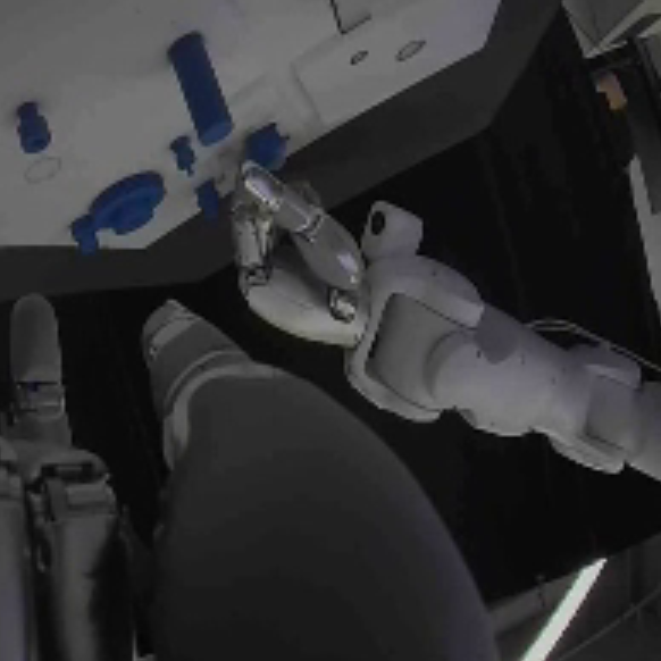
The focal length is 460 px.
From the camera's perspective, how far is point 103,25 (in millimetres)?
144

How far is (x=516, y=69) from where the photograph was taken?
528 millimetres

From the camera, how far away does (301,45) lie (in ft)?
0.887

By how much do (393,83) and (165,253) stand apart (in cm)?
33.4

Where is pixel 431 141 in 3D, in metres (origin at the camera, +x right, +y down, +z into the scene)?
(0.157, -0.218, 0.681)

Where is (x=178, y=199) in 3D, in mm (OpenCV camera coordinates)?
(-135, -100, 407)

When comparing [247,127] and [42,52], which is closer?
[42,52]

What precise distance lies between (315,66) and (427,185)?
110.5 centimetres

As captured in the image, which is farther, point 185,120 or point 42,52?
point 185,120

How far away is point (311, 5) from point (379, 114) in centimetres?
24.7

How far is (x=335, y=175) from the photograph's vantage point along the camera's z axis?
61.8 centimetres

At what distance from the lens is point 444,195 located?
134.6 cm

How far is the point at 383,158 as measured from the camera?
65.8 centimetres

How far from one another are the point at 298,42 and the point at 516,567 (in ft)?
4.532

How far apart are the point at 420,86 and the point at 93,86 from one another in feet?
1.149

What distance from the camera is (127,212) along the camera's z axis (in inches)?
12.56

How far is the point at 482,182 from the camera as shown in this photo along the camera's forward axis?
1375mm

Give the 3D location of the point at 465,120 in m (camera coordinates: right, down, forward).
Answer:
(0.204, -0.235, 0.658)

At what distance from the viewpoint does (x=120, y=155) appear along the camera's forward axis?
10.57 inches

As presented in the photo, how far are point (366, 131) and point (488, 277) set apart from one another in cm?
95.4
